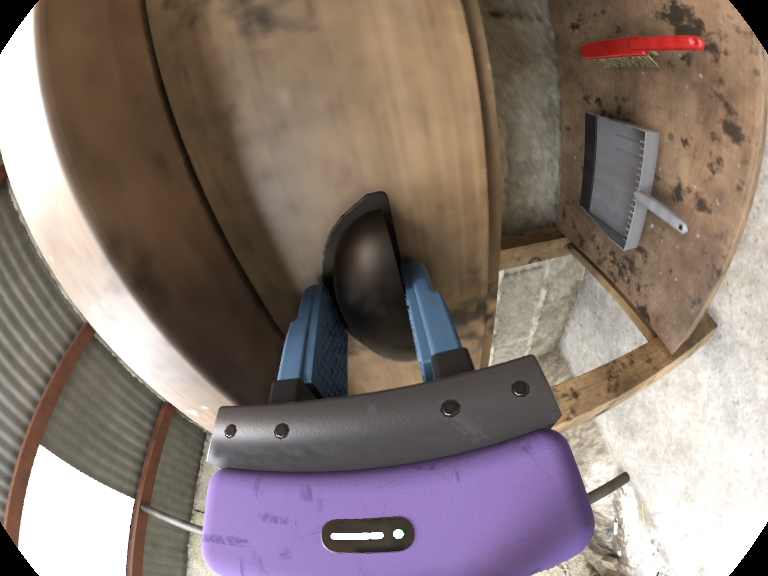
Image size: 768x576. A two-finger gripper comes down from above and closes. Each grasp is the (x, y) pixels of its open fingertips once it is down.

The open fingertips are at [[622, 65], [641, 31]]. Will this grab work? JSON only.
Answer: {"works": true}

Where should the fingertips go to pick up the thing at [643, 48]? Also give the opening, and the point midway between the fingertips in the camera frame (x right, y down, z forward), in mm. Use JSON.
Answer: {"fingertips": [[638, 33], [643, 64]], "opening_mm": 57, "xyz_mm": [407, -379, 156]}

